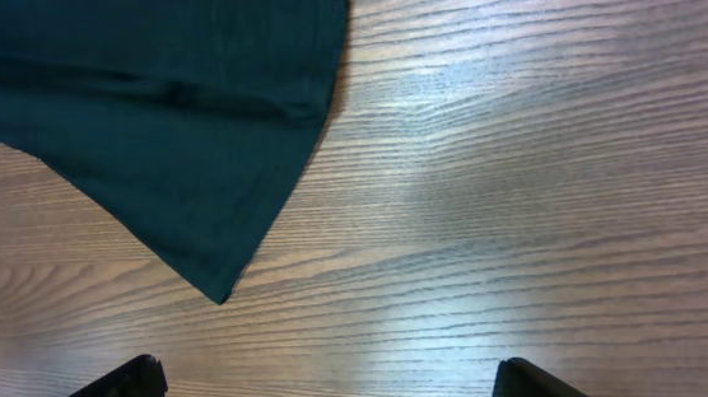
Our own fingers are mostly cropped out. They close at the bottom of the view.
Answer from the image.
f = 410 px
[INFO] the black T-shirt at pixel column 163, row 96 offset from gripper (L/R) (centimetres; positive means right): -12.8
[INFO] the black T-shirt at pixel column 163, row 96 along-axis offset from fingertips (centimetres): 25.6
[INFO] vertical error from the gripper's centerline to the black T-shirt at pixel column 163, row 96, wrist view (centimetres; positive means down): -3.2
